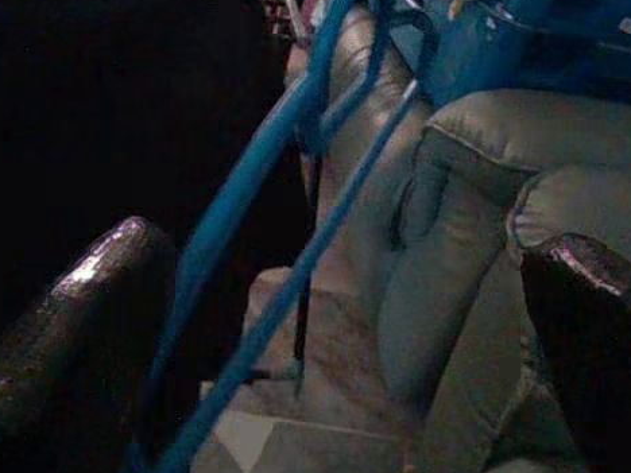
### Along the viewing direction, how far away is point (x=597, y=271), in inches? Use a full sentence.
Point (x=597, y=271) lies at roughly 3 inches from the camera.

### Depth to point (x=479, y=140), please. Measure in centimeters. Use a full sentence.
The camera is separated from point (x=479, y=140) by 59 centimeters.

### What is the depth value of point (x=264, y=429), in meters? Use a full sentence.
Point (x=264, y=429) sits 0.89 meters from the camera.

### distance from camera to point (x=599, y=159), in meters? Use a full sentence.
The camera sees point (x=599, y=159) at a depth of 0.55 meters.

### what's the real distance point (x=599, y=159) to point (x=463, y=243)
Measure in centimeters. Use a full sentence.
The straight-line distance between point (x=599, y=159) and point (x=463, y=243) is 17 centimeters.

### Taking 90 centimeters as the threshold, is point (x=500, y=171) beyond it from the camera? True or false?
False.

